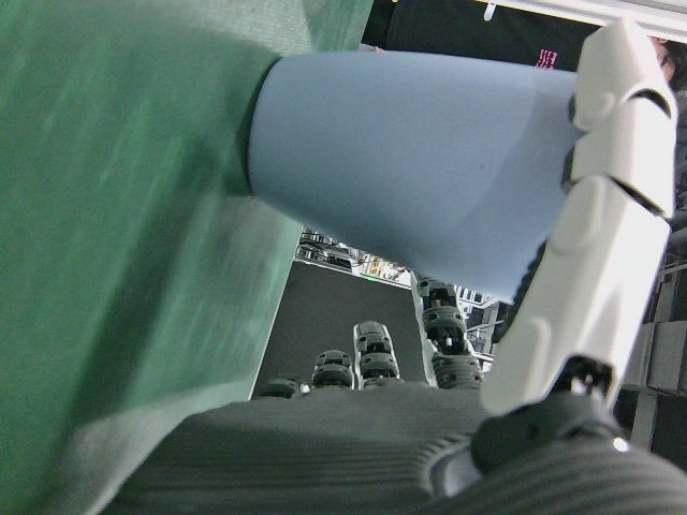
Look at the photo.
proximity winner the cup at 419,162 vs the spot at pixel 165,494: the spot at pixel 165,494
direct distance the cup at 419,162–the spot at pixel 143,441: 10.2 centimetres
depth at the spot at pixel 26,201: 6.6 centimetres
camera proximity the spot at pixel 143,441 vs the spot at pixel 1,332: the spot at pixel 1,332
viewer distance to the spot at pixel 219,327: 17.1 centimetres
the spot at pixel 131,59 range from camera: 7.9 centimetres
